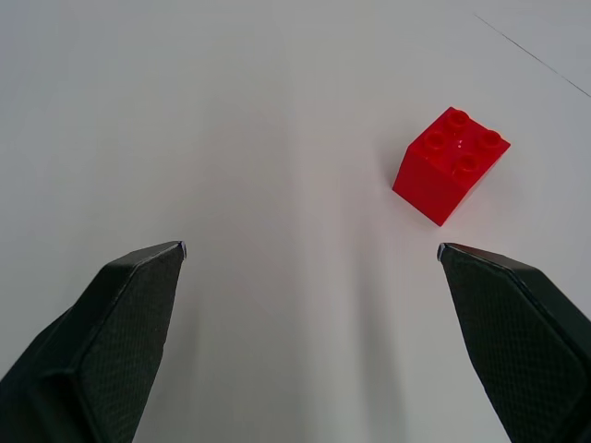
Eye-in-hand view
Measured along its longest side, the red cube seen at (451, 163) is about 4.4cm.
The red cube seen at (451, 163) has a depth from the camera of 14.6cm.
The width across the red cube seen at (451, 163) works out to 3.0cm.
